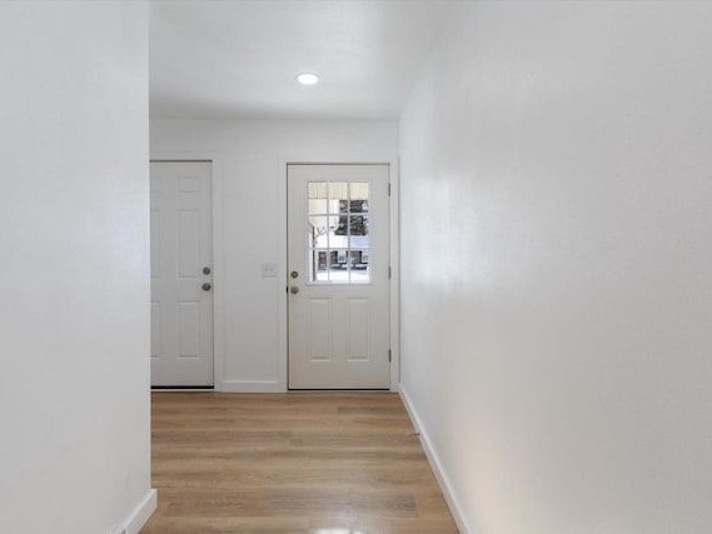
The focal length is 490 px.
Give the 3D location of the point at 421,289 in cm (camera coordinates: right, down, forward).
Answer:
(41, 14, 311)

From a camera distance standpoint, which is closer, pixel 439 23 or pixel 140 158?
pixel 140 158

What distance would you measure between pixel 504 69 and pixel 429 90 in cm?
129

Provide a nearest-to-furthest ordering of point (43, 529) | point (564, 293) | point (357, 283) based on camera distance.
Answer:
point (564, 293) < point (43, 529) < point (357, 283)

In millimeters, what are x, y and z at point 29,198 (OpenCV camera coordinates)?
(-890, -188, 1318)

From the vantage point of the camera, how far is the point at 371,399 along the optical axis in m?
3.99

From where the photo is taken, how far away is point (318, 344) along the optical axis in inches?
167

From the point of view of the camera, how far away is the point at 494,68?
63.4 inches

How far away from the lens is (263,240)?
4175 mm

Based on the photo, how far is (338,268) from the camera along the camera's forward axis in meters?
4.25

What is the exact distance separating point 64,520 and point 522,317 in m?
1.52

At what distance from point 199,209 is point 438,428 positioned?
9.06 feet

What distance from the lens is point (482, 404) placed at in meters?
1.78

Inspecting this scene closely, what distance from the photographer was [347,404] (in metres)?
3.85

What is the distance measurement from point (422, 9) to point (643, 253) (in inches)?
74.4

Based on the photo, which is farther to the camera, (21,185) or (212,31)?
(212,31)

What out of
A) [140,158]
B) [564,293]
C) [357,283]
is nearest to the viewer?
[564,293]

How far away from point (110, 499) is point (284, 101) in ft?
9.28

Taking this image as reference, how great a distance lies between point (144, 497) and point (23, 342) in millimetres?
1156

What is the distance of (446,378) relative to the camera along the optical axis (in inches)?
93.9

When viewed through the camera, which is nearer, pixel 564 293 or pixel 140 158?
pixel 564 293

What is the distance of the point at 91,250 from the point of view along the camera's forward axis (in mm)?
1657

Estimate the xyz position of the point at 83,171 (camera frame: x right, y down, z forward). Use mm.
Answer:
(-898, -313, 1595)
